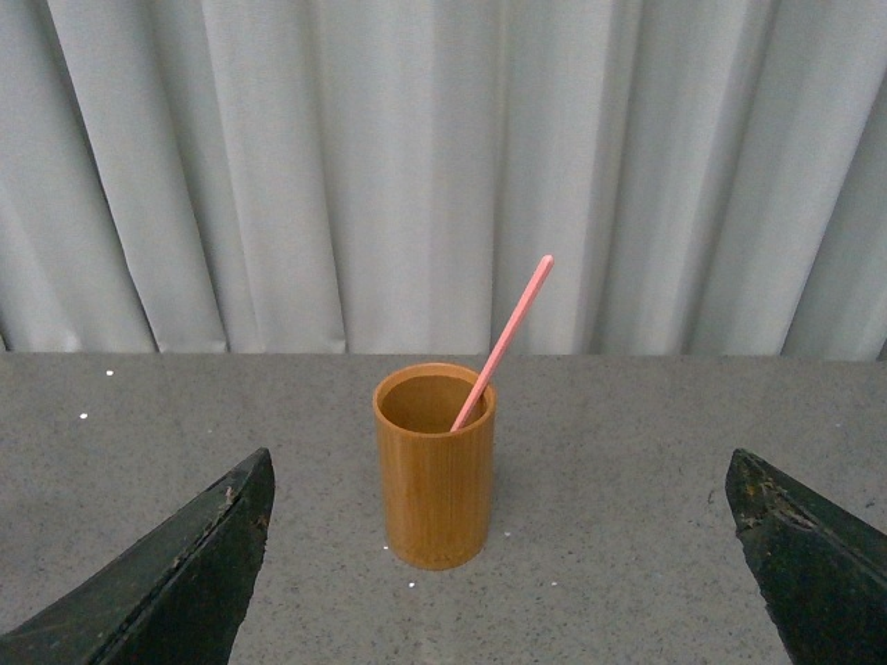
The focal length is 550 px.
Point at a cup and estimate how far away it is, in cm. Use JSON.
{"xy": [435, 467], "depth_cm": 34.9}
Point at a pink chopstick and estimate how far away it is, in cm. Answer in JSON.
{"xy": [543, 269], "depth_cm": 35.8}
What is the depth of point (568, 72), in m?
0.51
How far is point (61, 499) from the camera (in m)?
0.46
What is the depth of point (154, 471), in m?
0.49
